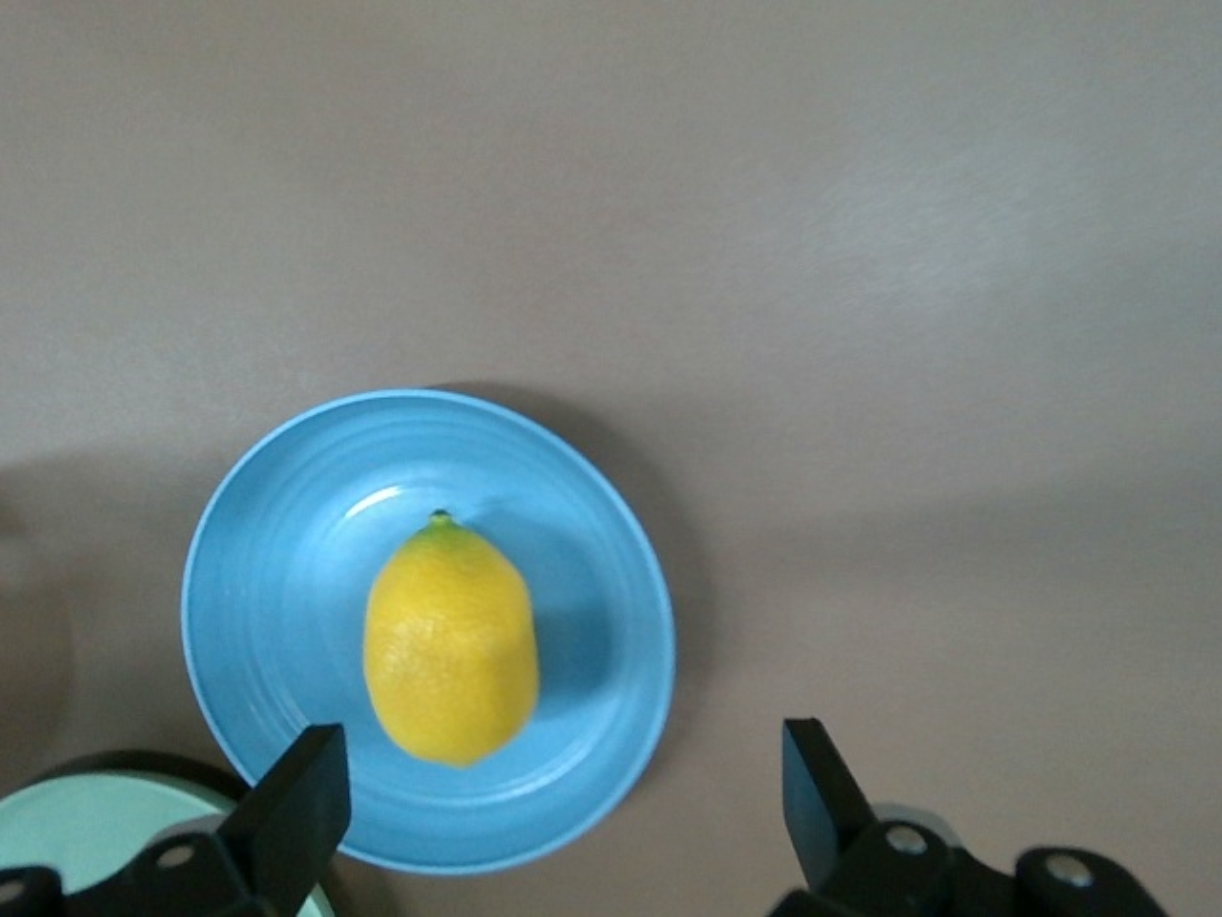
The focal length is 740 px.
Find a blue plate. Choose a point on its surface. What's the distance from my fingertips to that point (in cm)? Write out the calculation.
Where the fingertips would meet: at (566, 730), depth: about 16.4 cm
Blue plate: at (573, 574), depth: about 29.0 cm
Ahead = object depth - fingertip depth = 29.0 - 16.4 = 12.6 cm
Right of the fingertips: about -0.6 cm
Down from the fingertips: about -1.6 cm
Distance = sqrt(ahead^2 + right^2 + down^2) = sqrt(12.6^2 + (-0.6)^2 + (-1.6)^2) = 12.7 cm
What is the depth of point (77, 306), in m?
0.31
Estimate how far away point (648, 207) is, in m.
0.28
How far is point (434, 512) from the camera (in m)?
0.27
